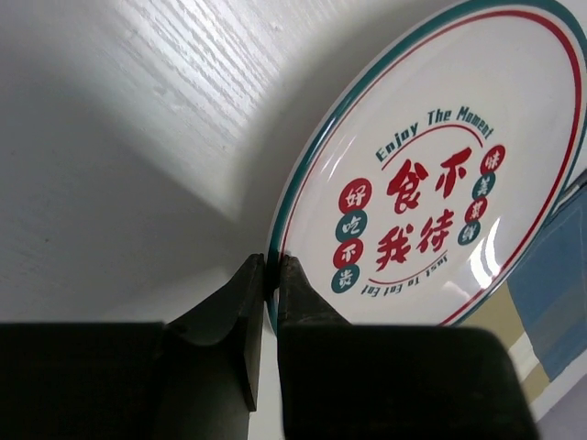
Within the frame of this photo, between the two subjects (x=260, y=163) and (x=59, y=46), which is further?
(x=260, y=163)

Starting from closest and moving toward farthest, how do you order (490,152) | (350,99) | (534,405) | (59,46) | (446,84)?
(59,46) < (350,99) < (446,84) < (490,152) < (534,405)

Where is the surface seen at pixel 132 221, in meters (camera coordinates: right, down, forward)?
(-0.055, -0.001, 0.127)

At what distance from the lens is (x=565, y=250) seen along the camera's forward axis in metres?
0.330

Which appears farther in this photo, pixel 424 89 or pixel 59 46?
pixel 424 89

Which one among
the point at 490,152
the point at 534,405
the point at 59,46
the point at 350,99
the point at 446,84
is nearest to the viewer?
the point at 59,46

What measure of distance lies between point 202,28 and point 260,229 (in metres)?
0.079

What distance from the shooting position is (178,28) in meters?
0.105

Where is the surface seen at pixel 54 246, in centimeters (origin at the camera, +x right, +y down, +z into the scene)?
(-7.7, 0.8, 11.9)

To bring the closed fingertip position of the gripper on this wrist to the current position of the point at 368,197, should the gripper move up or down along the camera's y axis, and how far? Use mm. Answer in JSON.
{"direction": "up", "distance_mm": 29}

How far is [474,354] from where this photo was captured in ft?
0.105

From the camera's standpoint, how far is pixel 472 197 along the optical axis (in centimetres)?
20.0

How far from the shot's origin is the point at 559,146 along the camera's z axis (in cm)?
20.3

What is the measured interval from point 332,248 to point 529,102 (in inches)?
4.80

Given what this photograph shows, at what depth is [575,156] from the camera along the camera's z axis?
0.212 metres

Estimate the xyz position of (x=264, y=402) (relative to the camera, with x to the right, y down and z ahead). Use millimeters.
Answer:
(-14, 113, 225)

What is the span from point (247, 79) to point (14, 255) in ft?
0.312

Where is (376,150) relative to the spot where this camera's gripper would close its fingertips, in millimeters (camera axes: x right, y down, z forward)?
(43, -47, 2)

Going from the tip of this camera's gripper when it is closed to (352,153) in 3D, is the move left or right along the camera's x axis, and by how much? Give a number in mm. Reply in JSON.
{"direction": "right", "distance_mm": 32}

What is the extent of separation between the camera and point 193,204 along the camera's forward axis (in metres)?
0.135

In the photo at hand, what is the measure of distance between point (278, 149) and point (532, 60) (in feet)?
0.406

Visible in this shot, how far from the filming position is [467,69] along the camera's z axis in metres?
0.149

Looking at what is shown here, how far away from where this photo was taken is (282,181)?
14.8 centimetres

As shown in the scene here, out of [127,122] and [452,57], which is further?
[452,57]

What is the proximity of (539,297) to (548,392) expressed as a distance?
1.344 ft

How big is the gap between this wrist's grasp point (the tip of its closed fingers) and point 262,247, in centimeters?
1.4

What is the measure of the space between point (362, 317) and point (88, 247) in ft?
0.506
